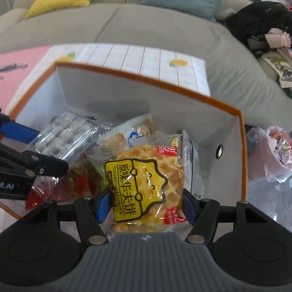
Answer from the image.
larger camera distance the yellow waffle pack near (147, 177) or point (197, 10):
point (197, 10)
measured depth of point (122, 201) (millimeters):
116
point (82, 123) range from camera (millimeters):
183
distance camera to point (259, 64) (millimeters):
600
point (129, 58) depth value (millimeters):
420
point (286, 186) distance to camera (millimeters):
864
